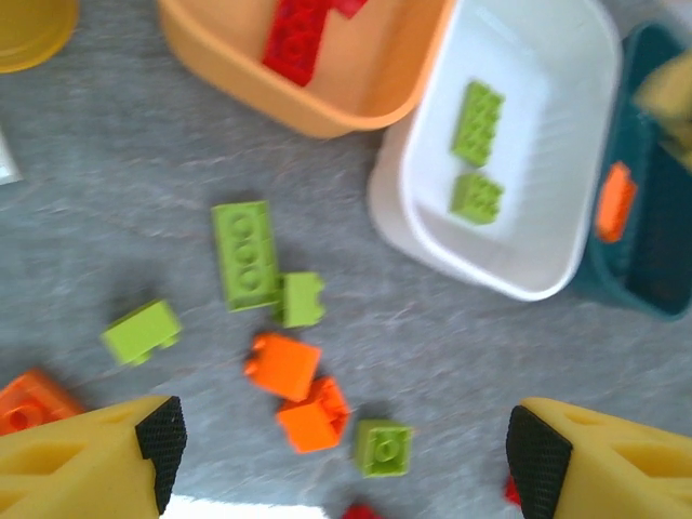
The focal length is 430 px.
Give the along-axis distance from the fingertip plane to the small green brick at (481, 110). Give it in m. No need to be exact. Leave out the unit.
0.29
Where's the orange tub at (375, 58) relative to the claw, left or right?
right
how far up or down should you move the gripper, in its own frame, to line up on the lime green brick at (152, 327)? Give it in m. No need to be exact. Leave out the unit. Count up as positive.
-0.05
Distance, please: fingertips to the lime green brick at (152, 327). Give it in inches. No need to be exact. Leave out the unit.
6
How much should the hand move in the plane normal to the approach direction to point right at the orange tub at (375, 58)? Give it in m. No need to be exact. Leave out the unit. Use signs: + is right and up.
(+0.02, +0.07)
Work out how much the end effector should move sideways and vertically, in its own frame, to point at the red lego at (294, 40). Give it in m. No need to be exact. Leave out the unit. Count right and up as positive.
(-0.03, +0.08)
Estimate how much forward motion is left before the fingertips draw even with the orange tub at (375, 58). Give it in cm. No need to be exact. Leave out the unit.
27
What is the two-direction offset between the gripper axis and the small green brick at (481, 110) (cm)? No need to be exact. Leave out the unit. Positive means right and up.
(+11, +3)
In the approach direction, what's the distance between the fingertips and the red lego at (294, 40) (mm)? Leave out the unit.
227
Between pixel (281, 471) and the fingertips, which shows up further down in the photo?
pixel (281, 471)
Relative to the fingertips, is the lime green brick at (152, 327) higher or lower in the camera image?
higher
